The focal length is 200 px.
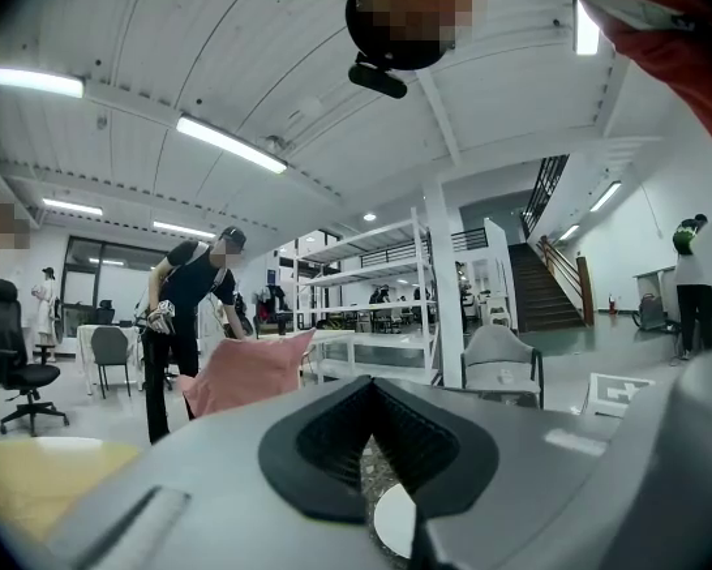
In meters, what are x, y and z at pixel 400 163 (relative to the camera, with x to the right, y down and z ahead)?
(0.596, -1.645, 2.357)

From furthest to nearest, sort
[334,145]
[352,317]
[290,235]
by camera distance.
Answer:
1. [352,317]
2. [290,235]
3. [334,145]

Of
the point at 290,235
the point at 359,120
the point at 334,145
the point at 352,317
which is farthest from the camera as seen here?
the point at 352,317

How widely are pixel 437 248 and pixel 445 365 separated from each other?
1389 millimetres

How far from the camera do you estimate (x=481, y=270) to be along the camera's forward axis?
200.17 inches

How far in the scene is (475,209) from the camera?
5253 mm

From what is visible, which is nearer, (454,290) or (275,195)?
(454,290)

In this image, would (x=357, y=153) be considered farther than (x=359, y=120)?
Yes

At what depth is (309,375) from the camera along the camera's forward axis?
2744mm

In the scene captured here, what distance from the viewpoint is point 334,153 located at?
84.25 inches

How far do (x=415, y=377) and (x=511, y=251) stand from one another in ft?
15.481

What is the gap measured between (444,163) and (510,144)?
887mm

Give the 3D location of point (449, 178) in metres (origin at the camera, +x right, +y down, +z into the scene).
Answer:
(1.188, -1.382, 2.178)

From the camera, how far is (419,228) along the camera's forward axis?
190.0 centimetres

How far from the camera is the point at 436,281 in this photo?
7.193 ft

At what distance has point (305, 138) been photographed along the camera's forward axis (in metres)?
1.874

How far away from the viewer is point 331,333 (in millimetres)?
2069

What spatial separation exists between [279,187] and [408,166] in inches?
75.51

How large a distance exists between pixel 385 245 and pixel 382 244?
86 mm

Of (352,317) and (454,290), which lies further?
(352,317)

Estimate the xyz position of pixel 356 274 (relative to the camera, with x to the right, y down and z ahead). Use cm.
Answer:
(0.6, -13.1, 242.9)

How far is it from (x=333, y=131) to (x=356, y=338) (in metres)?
2.404

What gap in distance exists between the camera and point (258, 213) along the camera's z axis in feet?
11.183
